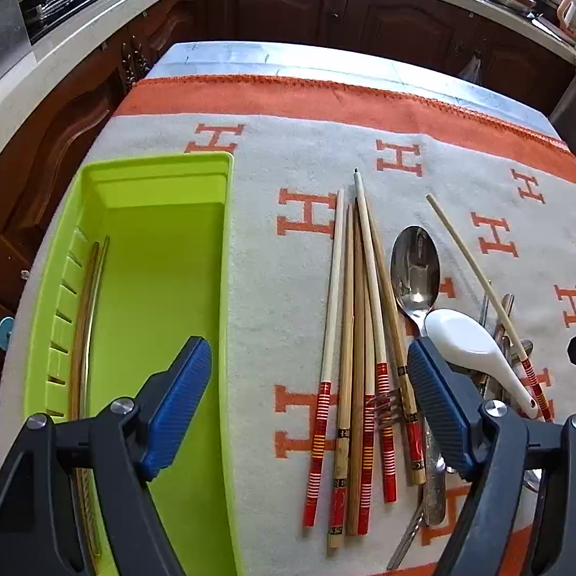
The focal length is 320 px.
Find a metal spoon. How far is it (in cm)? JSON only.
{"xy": [416, 274], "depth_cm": 21.0}
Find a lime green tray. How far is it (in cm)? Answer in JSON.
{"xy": [162, 209], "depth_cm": 22.9}
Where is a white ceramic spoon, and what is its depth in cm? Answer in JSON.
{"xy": [465, 345], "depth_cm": 18.8}
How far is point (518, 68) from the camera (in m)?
0.683
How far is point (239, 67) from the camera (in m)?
0.355
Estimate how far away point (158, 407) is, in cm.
7.4
